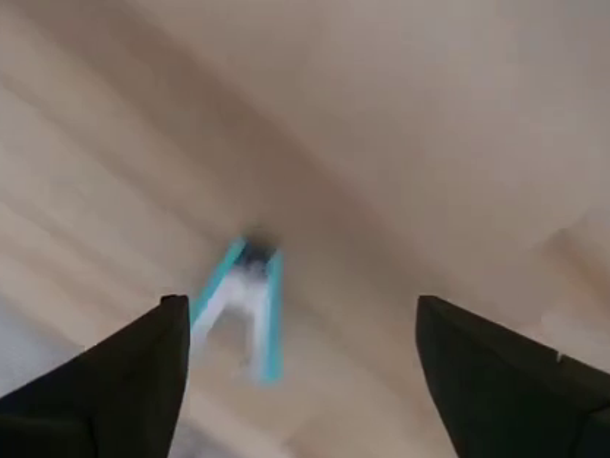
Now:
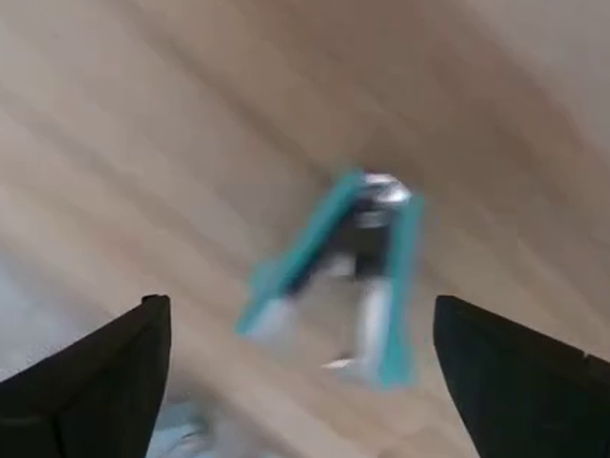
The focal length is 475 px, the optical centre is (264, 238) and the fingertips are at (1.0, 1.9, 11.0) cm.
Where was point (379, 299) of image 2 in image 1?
[262, 323]
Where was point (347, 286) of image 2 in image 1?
[242, 314]
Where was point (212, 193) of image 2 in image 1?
[142, 254]
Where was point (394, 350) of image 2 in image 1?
[270, 354]
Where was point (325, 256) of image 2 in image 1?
[228, 295]
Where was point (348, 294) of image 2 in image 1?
[243, 320]
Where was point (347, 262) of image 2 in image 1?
[242, 298]
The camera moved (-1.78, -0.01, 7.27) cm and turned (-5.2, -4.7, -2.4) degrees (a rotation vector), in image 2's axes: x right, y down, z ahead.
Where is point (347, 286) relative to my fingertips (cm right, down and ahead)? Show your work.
In image 1: (242, 314)
Lens distortion: small
Without the rotation = (242, 314) rotated by (5.2, 4.7, 2.4) degrees = (279, 270)
Shift in x = 279 − 347 = -68 px
Pixels from centre = 279 − 264 = 15 px
Depth = (focal length × move right − pixels from centre × move ahead) ÷ shift = (475 × (-1.78) − 15 × 7.27) ÷ (-68) = (-845.5 − 109.05) ÷ (-68) = -954.55 ÷ (-68) = 14.0 cm
Right of the camera = (x − centre x) × depth ÷ focal length = (347 − 264) × 14.0 ÷ 475 = 2.4 cm
Down from the camera = (y − centre y) × depth ÷ focal length = (286 − 238) × 14.0 ÷ 475 = 1.4 cm
From the fingertips = (right, down, depth) − fingertips = (2.4, 1.4, 14.0) − (1.0, 1.9, 11.0) = (1.4, -0.5, 3.0) cm
Would closing now pinch that exact spot? no
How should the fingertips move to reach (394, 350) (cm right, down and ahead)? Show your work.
In image 1: (270, 354)
Lens distortion: small
Without the rotation = (270, 354) rotated by (5.2, 4.7, 2.4) degrees = (305, 311)
Shift in x = 305 − 394 = -89 px
Pixels from centre = 305 − 264 = 41 px
Depth = (focal length × move right − pixels from centre × move ahead) ÷ shift = (475 × (-1.78) − 41 × 7.27) ÷ (-89) = (-845.5 − 298.07) ÷ (-89) = -1143.57 ÷ (-89) = 12.8 cm
Right of the camera = (x − centre x) × depth ÷ focal length = (394 − 264) × 12.8 ÷ 475 = 3.5 cm
Down from the camera = (y − centre y) × depth ÷ focal length = (350 − 238) × 12.8 ÷ 475 = 3.0 cm
From the fingertips = (right, down, depth) − fingertips = (3.5, 3.0, 12.8) − (1.0, 1.9, 11.0) = (2.5, 1.1, 1.8) cm
Would closing now pinch that exact spot? maybe
